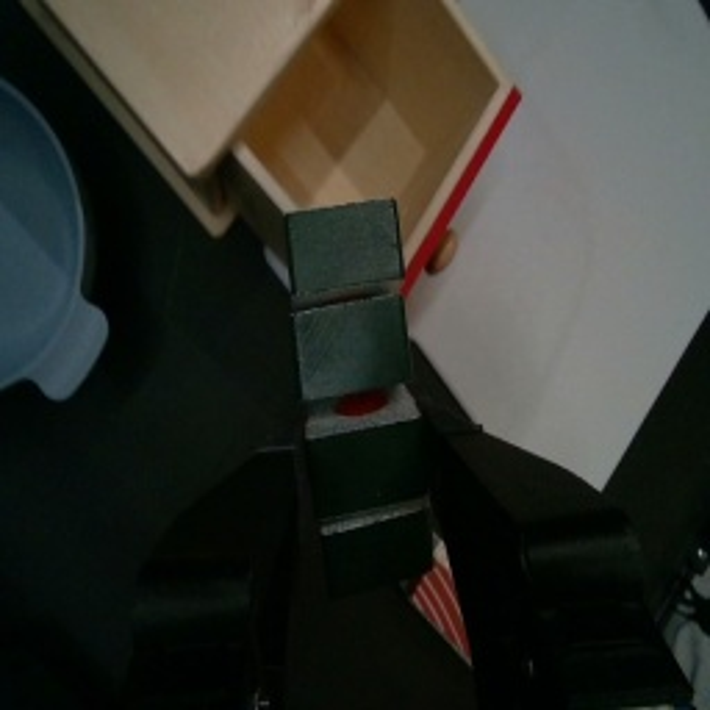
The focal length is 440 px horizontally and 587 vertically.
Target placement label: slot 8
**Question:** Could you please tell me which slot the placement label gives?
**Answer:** Slot 8

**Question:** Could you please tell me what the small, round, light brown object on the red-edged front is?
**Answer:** It is the wooden knob of a drawer.

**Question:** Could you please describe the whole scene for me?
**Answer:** A black gripper is holding a stack of dark green blocks above a dark surface. Behind them is a light wooden box with an open, empty-looking drawer that has a red front edge and a round wooden knob. A blue-grey container is partly visible on the left, and a plain pale surface lies on the right.

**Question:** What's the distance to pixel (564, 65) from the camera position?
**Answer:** around 31.9 centimeters

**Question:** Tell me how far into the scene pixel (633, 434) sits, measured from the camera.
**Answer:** around 34.2 centimeters

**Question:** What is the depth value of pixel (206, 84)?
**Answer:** around 16.6 centimeters

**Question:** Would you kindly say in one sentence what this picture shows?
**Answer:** It shows a gripper holding a column of dark green blocks near an open wooden drawer, with part of a blue-grey container to the left.

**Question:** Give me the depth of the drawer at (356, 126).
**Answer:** around 27.2 centimeters

